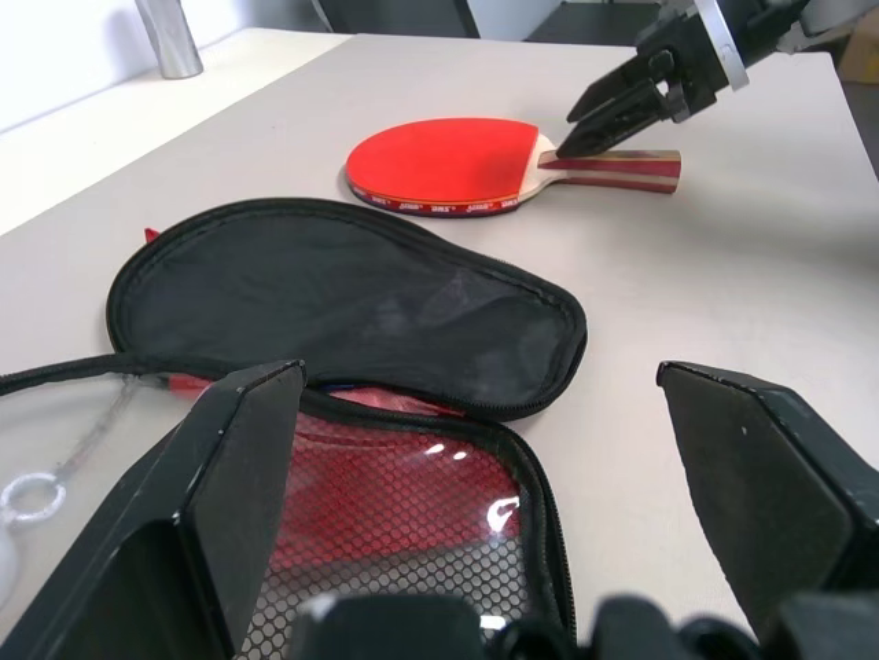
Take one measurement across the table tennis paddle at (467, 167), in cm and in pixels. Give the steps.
Actual size ≈ 24.5 cm
Opposite edges: (346, 167), (680, 167)
Size in the image = 680 − 346 = 334 px
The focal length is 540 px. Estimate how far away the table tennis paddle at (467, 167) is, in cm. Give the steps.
Depth = focal length × actual size / size in the image = 540 × 24.5 / 334 = 39.6 cm
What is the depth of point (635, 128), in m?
0.364
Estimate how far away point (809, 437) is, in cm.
6.7
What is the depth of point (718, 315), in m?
0.291
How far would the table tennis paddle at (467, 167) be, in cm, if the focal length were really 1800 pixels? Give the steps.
Depth = focal length × actual size / size in the image = 1800 × 24.5 / 334 = 132.0 cm
